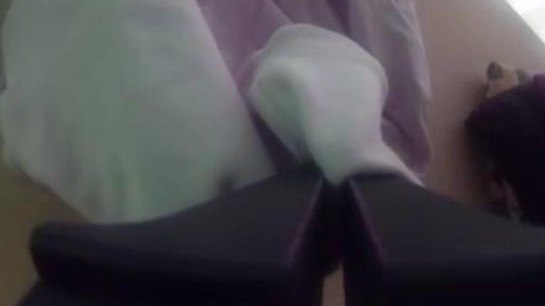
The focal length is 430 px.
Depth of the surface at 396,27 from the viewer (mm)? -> Approx. 277 mm
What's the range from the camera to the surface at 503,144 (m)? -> Approx. 0.317 m
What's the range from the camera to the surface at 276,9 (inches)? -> Approx. 11.2 in
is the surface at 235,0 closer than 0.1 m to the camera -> No
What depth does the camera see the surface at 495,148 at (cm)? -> Approx. 32.3 cm
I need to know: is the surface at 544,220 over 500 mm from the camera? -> No
